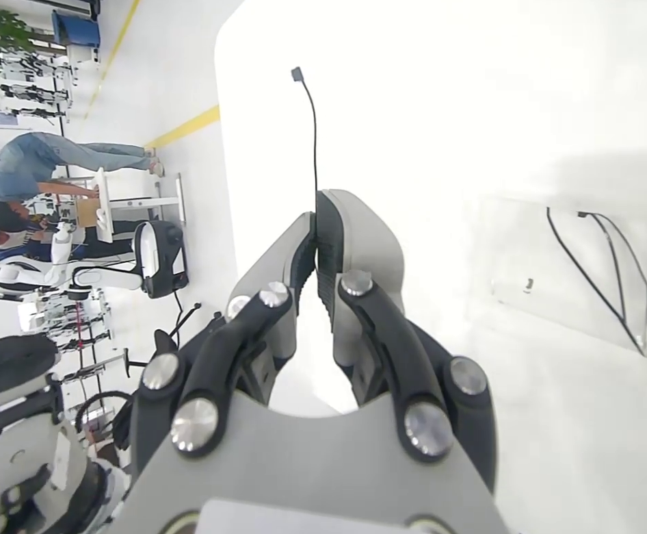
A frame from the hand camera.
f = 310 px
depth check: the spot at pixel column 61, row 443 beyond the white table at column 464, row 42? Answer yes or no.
yes
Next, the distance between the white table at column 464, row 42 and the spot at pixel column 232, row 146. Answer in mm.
403 millimeters
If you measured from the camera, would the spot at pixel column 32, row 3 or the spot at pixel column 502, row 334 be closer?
the spot at pixel column 502, row 334
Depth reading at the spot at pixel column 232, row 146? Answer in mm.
503 millimeters
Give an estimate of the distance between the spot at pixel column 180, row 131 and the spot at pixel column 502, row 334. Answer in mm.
2767 millimeters
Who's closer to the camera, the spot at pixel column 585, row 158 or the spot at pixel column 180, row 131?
the spot at pixel column 585, row 158
